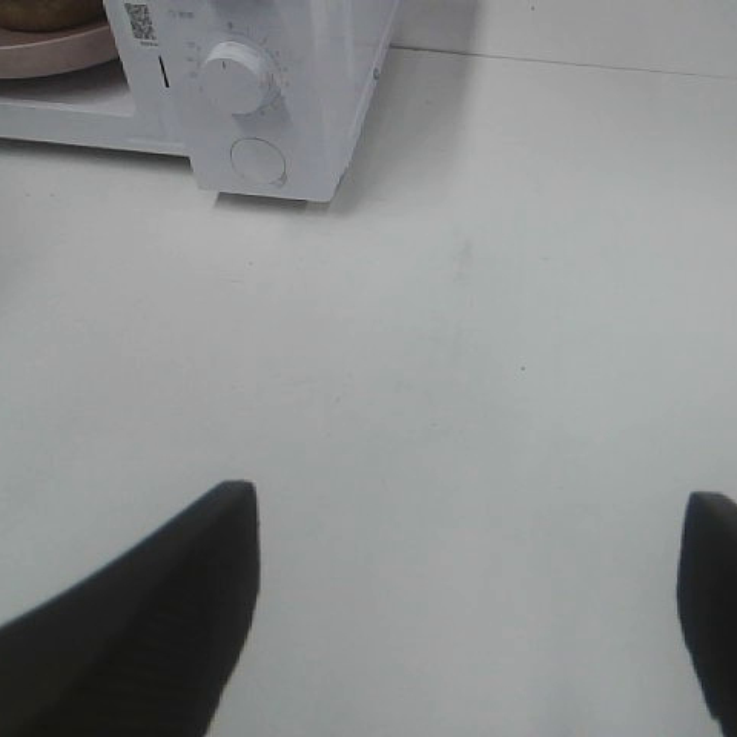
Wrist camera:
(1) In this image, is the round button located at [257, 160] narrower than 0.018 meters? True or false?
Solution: False.
